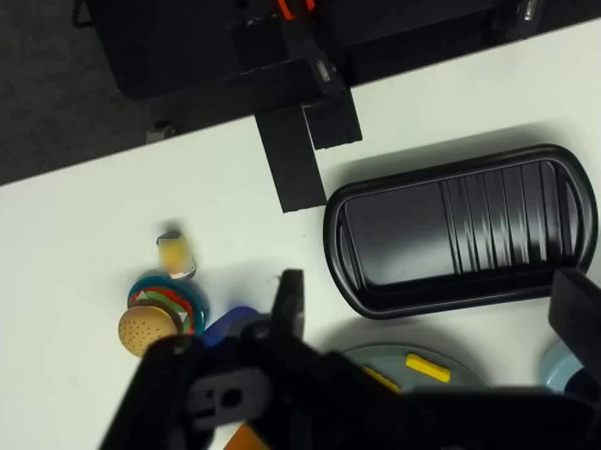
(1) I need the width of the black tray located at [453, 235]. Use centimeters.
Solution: Best guess: 15 centimeters.
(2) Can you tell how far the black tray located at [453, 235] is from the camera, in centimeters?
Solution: It's about 48 centimeters away.
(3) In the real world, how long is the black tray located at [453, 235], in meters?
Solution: Best guess, 0.26 meters.
